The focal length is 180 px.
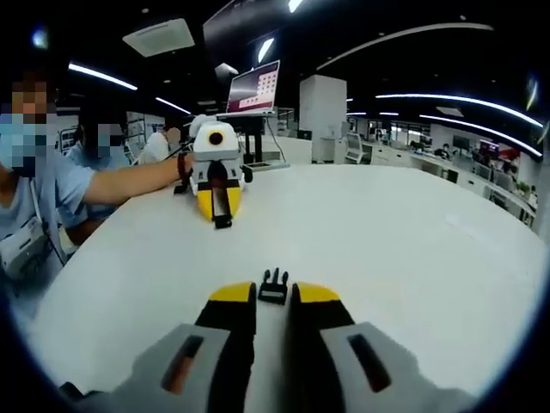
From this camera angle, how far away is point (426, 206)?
0.278 metres

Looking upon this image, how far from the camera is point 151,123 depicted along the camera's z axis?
4.434 meters

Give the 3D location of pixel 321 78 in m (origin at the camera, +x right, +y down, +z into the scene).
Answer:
(1.289, -3.451, 3.947)

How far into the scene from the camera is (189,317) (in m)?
0.099

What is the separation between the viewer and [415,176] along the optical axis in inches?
21.30

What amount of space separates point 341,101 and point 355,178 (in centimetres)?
496.1

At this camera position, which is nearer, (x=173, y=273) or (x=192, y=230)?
(x=173, y=273)

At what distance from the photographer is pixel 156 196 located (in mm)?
323

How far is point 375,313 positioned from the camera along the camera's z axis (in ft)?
0.325

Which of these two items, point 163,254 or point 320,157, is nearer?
point 163,254

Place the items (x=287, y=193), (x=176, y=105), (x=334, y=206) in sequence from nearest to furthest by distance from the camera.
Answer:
1. (x=334, y=206)
2. (x=287, y=193)
3. (x=176, y=105)

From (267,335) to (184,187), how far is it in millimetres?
340

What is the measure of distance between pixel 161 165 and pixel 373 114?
19.715 ft

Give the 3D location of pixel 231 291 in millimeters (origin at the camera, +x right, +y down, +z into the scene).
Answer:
(-25, 50, 96)

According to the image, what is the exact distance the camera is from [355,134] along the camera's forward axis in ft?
10.153

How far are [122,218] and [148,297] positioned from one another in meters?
0.209

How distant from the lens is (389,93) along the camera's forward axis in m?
3.508

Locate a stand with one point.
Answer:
[249, 126]
